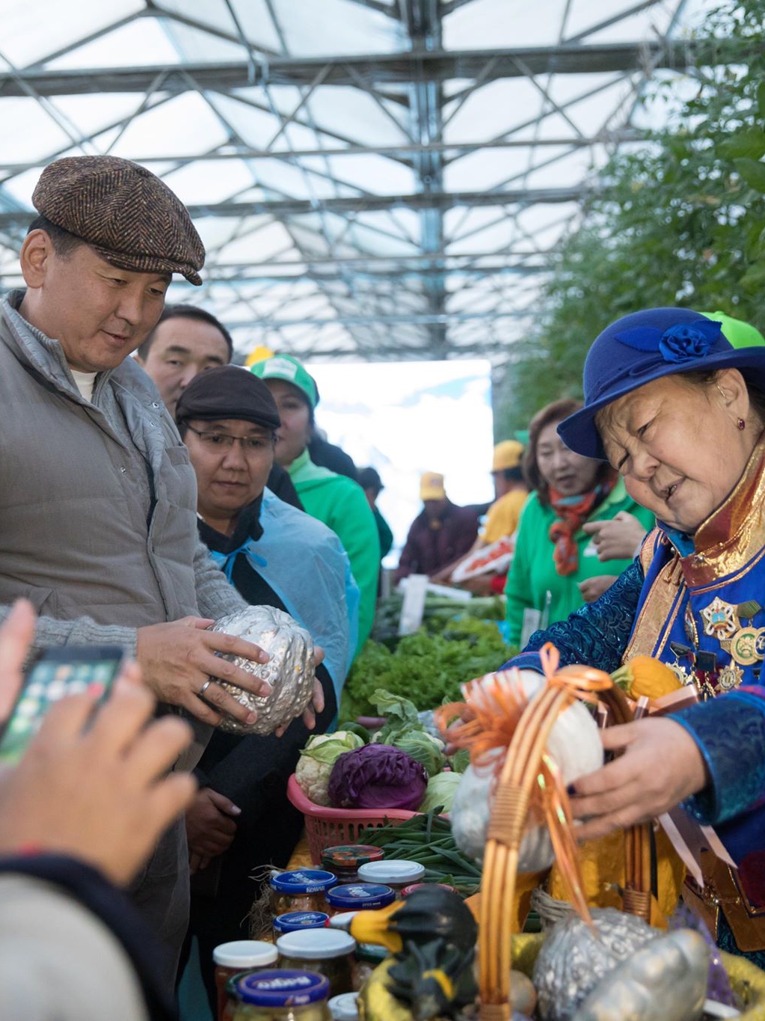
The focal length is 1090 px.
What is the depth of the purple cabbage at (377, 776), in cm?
231.8
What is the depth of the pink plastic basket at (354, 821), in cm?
222.5
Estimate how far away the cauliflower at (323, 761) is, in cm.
250.2
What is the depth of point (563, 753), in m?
1.212
